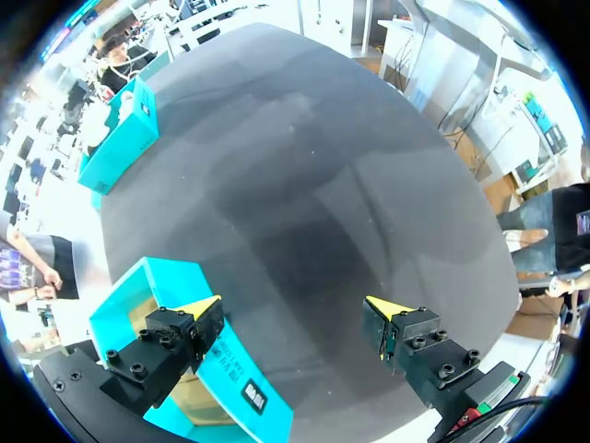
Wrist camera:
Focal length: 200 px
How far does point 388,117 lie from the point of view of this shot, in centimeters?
roughly 37.3cm
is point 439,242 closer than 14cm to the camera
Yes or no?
no
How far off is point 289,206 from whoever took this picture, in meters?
roughly 0.350m
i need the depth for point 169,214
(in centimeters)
roughly 37.6cm
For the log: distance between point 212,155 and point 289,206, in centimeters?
roughly 22.0cm
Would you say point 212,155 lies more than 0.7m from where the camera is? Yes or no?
no
